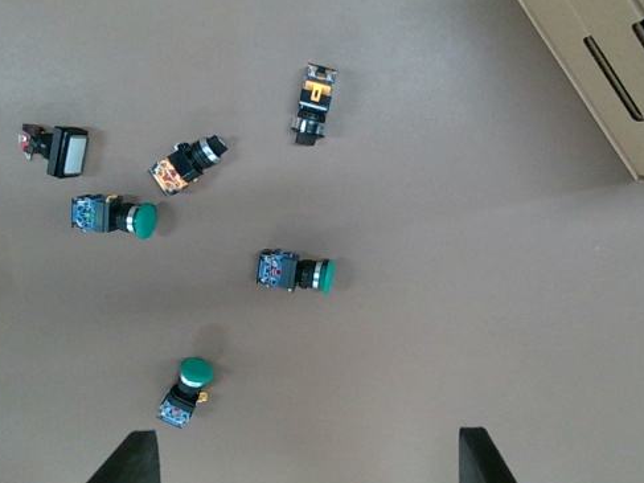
In this picture, how far from the camera is the load switch seen at (60, 151)? Measure in millimetres. Digits only.

515

Could you check if pixel (415, 421) is closer to the camera than 250 mm?

no

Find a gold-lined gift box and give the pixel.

can't see any gold-lined gift box

